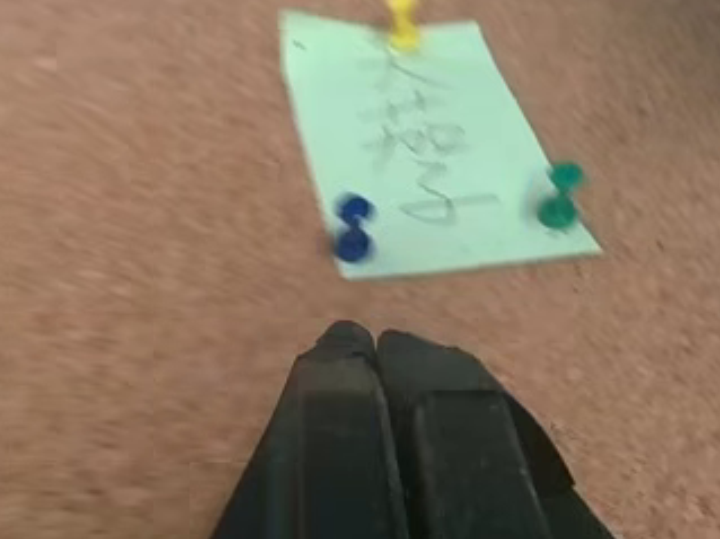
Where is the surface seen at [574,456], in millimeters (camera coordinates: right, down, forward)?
(35, 31, 147)

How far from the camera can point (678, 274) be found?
17.6 centimetres

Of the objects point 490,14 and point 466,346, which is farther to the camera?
point 490,14

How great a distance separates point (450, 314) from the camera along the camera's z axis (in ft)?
0.54

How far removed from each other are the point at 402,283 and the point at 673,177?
6.9cm

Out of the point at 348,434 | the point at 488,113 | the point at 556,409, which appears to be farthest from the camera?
the point at 488,113

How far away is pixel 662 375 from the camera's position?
160 mm

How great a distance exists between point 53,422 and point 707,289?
123mm

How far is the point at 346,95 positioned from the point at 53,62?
67 millimetres

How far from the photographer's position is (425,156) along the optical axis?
0.19 metres

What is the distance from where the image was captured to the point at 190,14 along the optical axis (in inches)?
8.53

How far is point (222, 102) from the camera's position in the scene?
196 millimetres

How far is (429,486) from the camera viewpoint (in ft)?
0.23

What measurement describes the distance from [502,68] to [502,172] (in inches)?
1.45

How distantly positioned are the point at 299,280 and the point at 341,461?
3.80 inches

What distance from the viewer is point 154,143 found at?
18.5cm

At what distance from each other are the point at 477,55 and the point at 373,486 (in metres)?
0.17

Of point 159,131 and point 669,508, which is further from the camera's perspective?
point 159,131

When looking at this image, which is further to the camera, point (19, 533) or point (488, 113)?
point (488, 113)

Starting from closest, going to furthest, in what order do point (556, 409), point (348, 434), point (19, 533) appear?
point (348, 434)
point (19, 533)
point (556, 409)

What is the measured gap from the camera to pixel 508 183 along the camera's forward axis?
0.19 meters

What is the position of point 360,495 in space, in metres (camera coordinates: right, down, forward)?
(0.000, 0.017, 0.066)

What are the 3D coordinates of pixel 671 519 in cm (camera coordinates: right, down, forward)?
(4.9, 3.9, 14.1)
